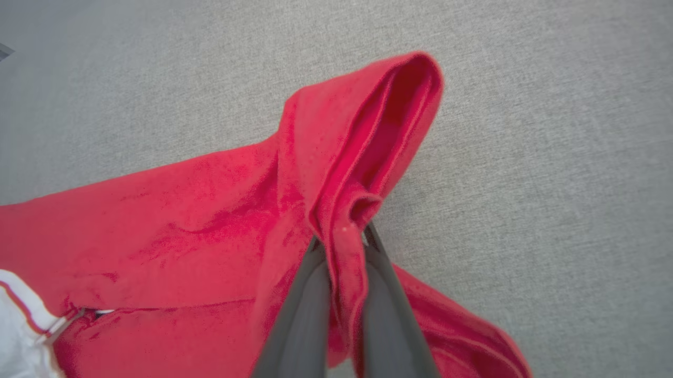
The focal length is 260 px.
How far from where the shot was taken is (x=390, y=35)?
160mm

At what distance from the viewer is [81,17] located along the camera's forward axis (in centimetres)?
28.0

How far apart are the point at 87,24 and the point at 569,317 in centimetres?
47.5

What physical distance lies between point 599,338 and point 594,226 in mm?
51

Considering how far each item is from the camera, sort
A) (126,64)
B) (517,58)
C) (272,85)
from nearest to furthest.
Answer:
(517,58) < (272,85) < (126,64)

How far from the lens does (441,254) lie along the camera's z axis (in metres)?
0.129

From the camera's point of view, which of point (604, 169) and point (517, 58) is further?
point (517, 58)

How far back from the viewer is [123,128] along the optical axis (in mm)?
197

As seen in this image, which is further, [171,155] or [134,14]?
[134,14]

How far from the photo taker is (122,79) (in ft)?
0.700

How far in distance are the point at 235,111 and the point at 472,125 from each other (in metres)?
0.147

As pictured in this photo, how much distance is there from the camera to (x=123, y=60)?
221mm

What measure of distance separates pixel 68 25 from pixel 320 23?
333mm

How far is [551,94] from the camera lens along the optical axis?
0.436ft

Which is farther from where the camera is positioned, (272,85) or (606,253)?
(272,85)

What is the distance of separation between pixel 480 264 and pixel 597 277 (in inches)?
2.04

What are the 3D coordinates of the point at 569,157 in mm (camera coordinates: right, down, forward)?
(117, -15, 125)

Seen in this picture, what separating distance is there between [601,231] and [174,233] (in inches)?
9.81

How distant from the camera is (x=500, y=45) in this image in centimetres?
14.4

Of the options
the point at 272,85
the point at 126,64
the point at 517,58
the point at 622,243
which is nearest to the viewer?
the point at 622,243

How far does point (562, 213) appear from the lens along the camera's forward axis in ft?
0.397

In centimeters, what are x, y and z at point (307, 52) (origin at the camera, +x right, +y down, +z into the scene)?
(-1.8, -9.0, 17.1)

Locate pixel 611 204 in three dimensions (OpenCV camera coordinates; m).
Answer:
(0.132, 0.008, 0.117)
